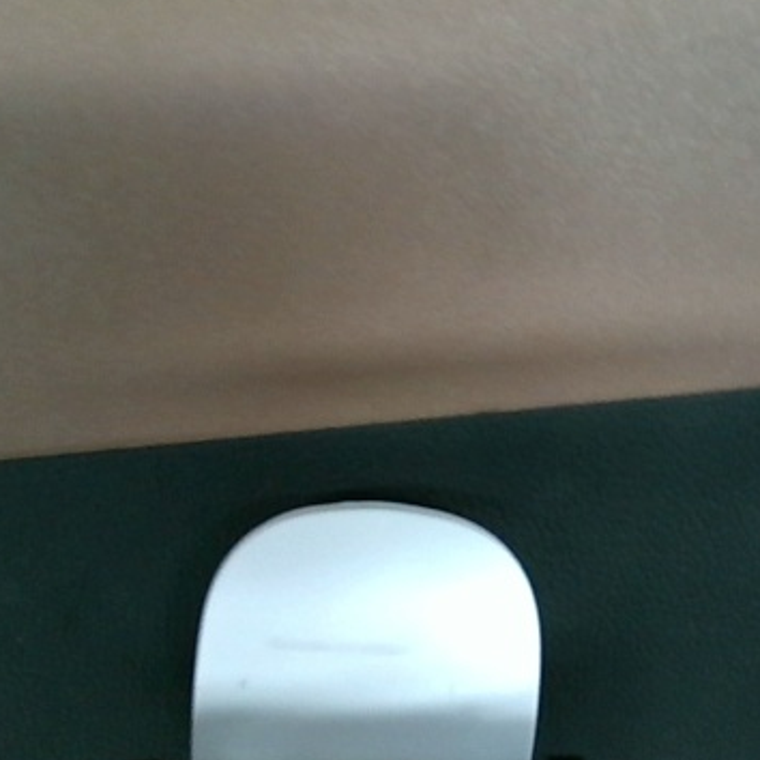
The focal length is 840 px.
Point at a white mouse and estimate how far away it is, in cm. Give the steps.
Pixel: (366, 724)
Edges: (192, 741), (533, 741)
Apparent size = 533 - 192 = 341 px
Physical size ~ 6.0 cm
Depth = focal length * physical size / apparent size = 840 * 6.0 / 341 = 14.8 cm
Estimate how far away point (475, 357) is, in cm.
14.0
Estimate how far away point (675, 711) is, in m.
0.17
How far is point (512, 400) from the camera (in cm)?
14.3
